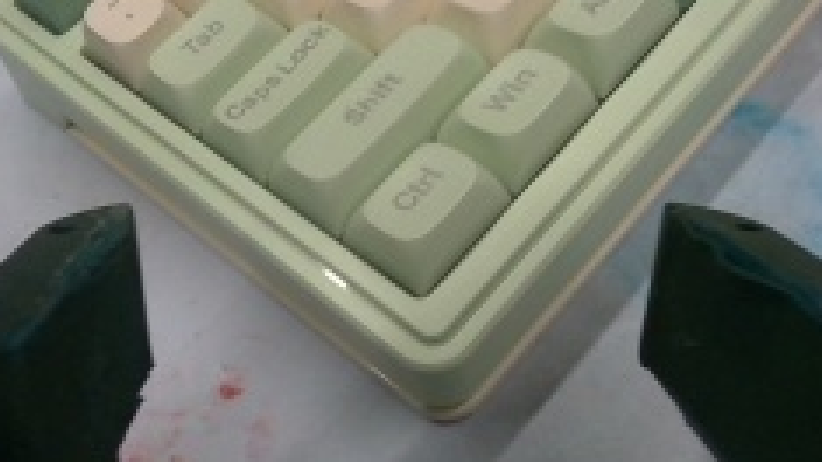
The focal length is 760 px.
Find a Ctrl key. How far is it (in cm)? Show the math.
Pixel: (431, 208)
Edges: (378, 269), (474, 162)
Span in the image = √((474 − 378)² + (269 − 162)²) = 144 px
Actual span ≈ 2.2 cm
Distance = focal length × actual span ÷ span in the image = 760 × 2.2 ÷ 144 = 11.6 cm
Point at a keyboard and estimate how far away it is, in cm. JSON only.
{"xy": [404, 75], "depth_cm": 13.0}
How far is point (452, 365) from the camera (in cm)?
11.6
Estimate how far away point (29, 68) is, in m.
0.164
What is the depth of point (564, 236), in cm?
12.1
